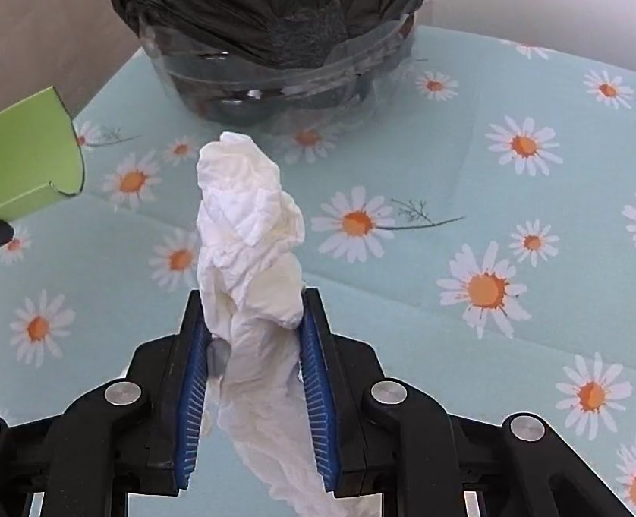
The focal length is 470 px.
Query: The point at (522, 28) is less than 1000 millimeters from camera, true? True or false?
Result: True
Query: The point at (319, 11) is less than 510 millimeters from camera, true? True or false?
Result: True
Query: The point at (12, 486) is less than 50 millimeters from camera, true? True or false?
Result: False
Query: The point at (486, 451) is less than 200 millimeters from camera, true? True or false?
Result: True
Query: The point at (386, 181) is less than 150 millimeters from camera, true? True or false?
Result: False
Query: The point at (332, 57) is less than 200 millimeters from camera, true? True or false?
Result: False
